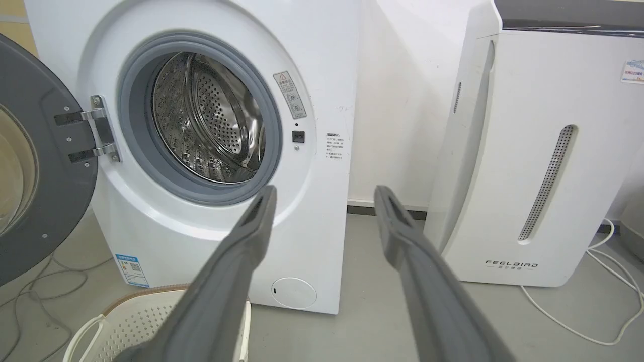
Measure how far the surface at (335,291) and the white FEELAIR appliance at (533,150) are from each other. Just about 21.4 in.
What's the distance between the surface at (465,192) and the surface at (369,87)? 18.1 in or so.
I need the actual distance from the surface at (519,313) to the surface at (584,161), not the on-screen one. I get 16.7 in.
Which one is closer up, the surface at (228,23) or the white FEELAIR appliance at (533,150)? The surface at (228,23) is closest.
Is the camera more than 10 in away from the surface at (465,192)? Yep.
